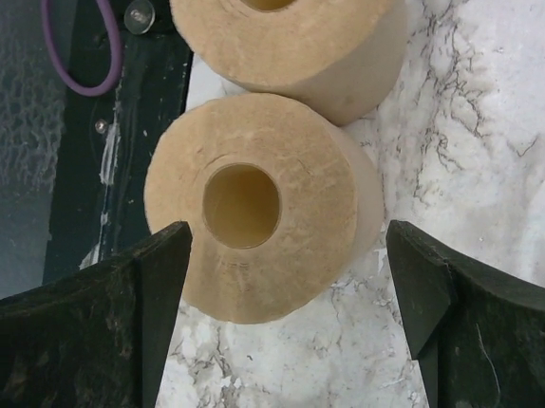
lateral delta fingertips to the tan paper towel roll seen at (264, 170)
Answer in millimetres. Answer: 11 mm to the left
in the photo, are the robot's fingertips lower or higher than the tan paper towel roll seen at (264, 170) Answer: lower
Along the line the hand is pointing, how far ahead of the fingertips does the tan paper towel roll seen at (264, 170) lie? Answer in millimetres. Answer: ~32 mm
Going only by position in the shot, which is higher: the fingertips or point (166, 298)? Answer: the fingertips
